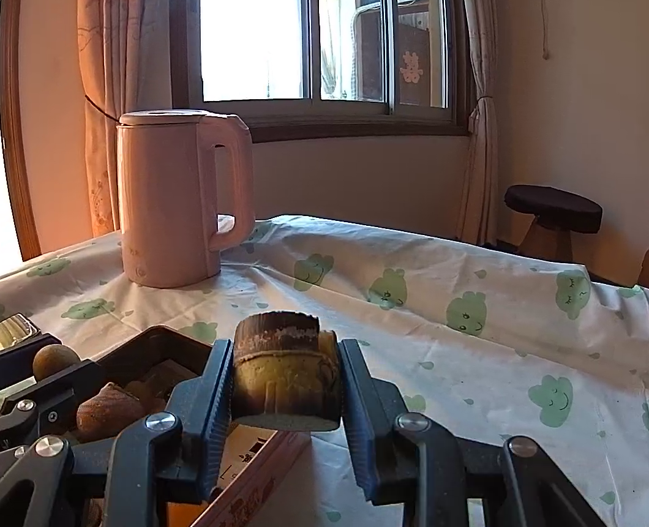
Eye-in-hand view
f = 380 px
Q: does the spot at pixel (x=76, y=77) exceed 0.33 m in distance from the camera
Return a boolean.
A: True
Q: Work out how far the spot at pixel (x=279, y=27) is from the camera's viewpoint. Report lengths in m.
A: 1.27 m.
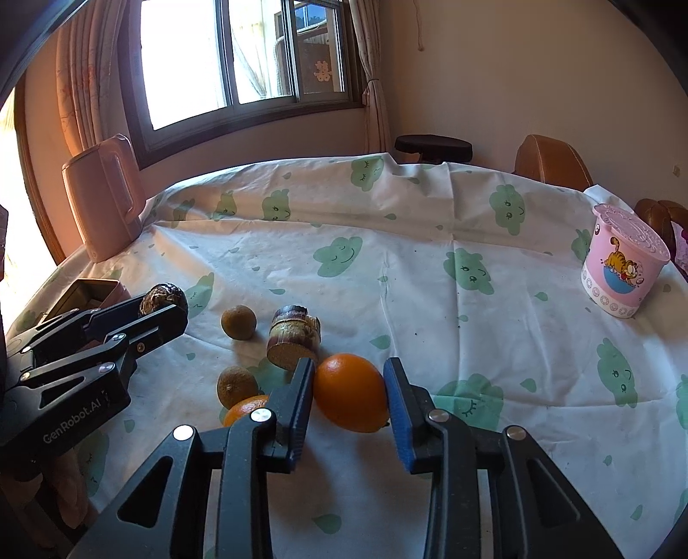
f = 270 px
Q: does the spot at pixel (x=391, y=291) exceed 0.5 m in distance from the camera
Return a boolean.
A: False
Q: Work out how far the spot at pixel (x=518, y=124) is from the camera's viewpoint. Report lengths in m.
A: 1.44 m.
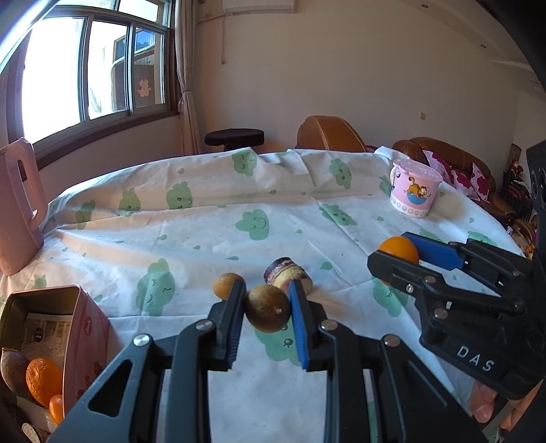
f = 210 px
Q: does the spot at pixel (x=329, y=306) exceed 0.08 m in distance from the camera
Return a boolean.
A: True
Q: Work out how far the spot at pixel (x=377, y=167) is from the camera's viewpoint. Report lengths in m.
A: 0.38 m.
